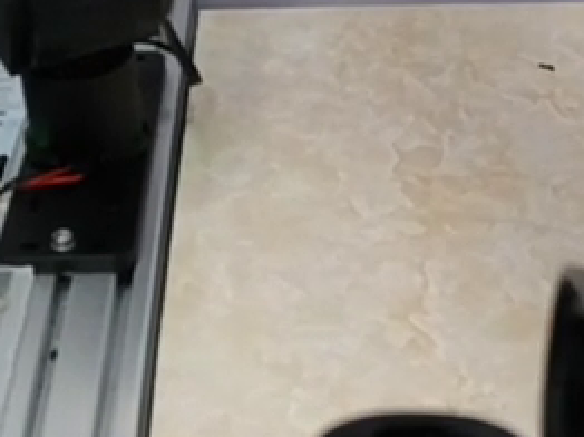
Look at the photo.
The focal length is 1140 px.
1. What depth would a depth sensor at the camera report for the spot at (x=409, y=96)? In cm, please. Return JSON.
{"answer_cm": 67.5}
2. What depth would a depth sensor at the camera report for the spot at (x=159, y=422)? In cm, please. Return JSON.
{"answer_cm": 48.1}
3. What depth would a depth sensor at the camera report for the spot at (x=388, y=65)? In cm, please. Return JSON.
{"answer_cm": 70.5}
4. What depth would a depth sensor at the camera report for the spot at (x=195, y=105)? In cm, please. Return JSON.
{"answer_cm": 67.4}
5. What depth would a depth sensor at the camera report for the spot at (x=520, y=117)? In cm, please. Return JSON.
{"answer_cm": 65.4}
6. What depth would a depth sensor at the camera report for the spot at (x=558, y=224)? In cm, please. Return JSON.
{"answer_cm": 57.6}
